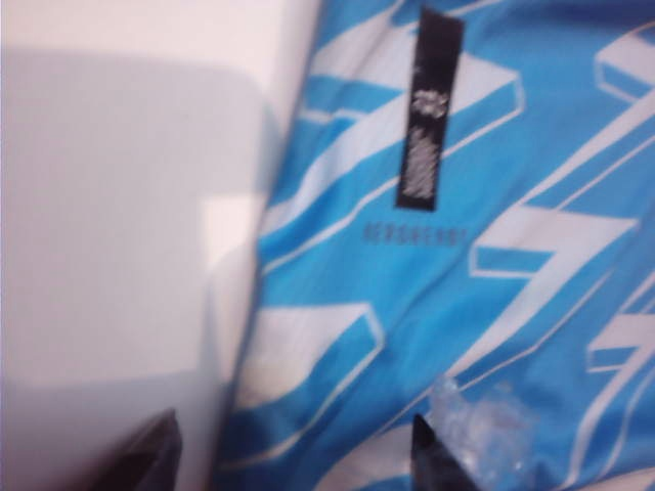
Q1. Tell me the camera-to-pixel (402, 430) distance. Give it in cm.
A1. ~13.8 centimetres

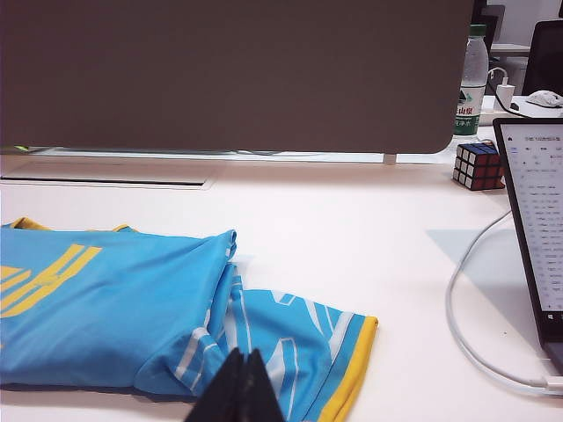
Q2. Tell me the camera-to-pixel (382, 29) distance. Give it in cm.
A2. ~61.4 centimetres

